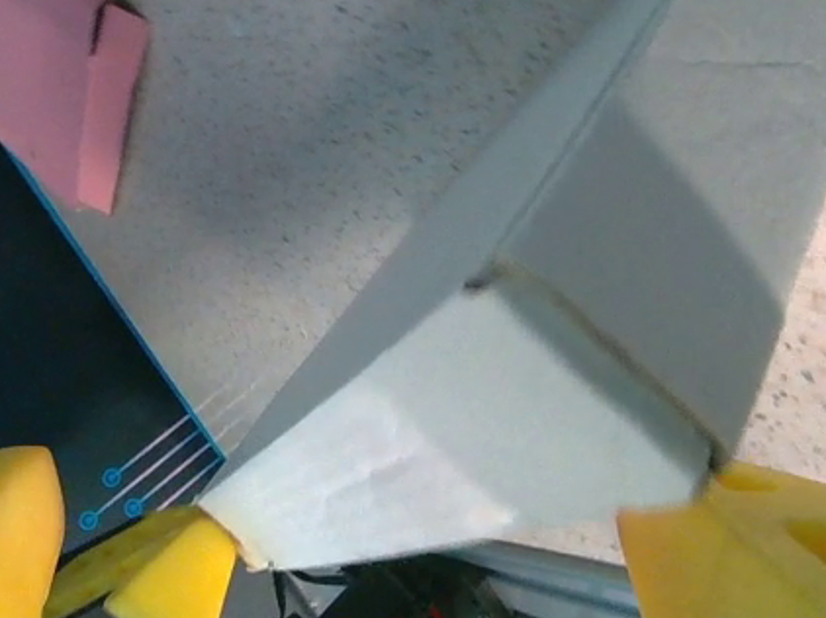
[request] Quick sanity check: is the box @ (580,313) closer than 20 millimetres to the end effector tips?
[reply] no
